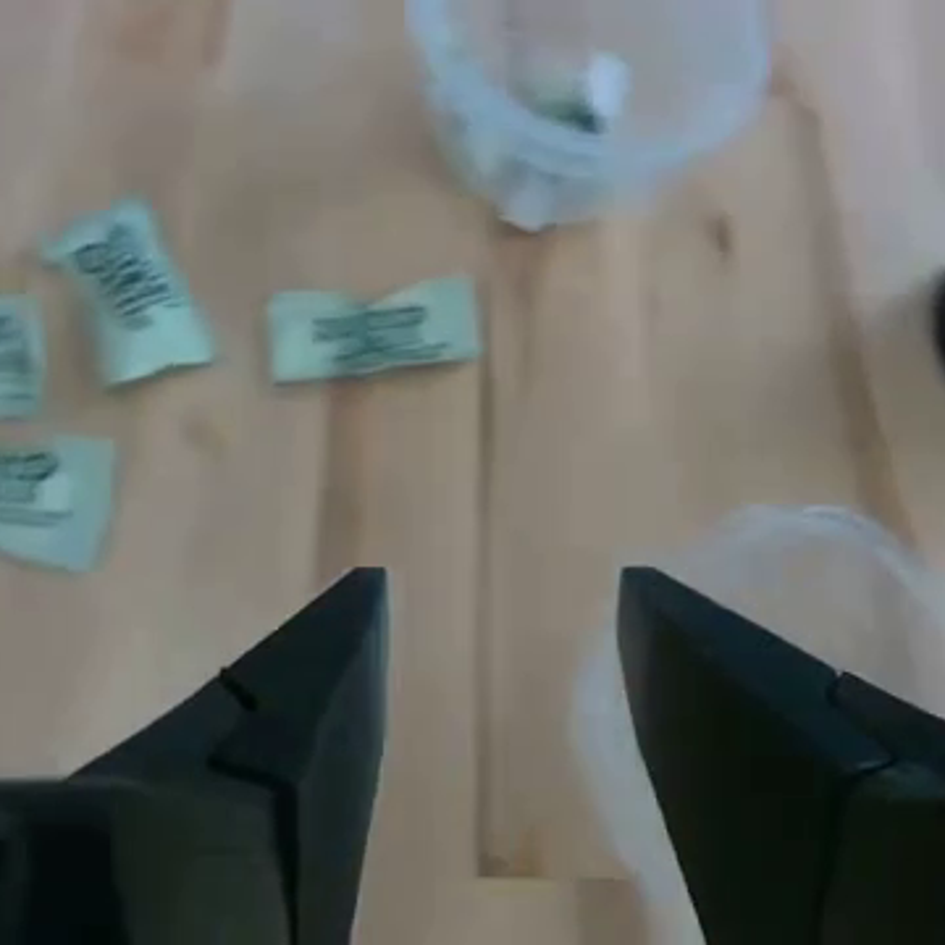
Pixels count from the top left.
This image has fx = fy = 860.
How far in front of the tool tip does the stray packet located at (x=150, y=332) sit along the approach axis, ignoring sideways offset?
About 130 mm, forward only.

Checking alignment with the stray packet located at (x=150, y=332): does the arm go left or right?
For the stray packet located at (x=150, y=332), it's left.

